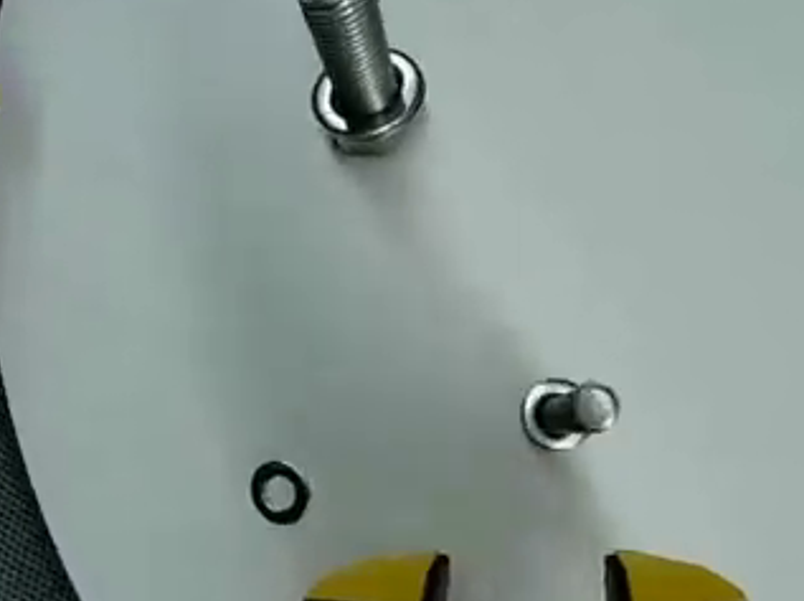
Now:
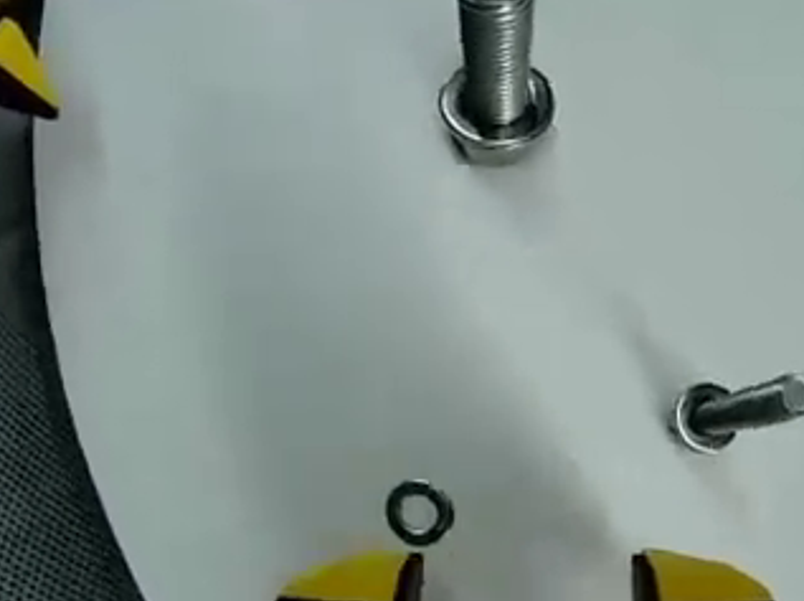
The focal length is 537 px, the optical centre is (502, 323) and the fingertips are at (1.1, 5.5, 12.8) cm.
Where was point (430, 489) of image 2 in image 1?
[289, 470]
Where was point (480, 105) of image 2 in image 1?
[348, 97]
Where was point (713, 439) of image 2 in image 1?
[557, 438]
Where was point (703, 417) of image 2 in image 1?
[548, 414]
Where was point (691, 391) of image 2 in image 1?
[540, 387]
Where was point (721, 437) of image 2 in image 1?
[560, 436]
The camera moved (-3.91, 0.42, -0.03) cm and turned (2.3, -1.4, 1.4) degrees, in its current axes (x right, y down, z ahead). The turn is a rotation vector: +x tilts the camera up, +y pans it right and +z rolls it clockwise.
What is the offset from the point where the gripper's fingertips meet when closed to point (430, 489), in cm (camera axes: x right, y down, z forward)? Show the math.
In image 1: (289, 470)
Lens distortion: too large to triangulate
Estimated depth: about 15.0 cm
Right of the camera: about -2.1 cm
Down from the camera: about 4.9 cm
Offset = (right, down, depth) - fingertips = (-2.1, 4.9, 15.0) - (1.1, 5.5, 12.8) = (-3.2, -0.6, 2.2) cm
Would the fingertips close on that exact spot? no
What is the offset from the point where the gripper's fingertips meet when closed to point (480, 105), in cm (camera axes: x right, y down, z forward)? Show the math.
In image 1: (348, 97)
Lens distortion: too large to triangulate
Estimated depth: about 15.3 cm
Right of the camera: about -0.7 cm
Down from the camera: about -6.6 cm
Offset = (right, down, depth) - fingertips = (-0.7, -6.6, 15.3) - (1.1, 5.5, 12.8) = (-1.8, -12.1, 2.5) cm
Would the fingertips close on that exact spot? no
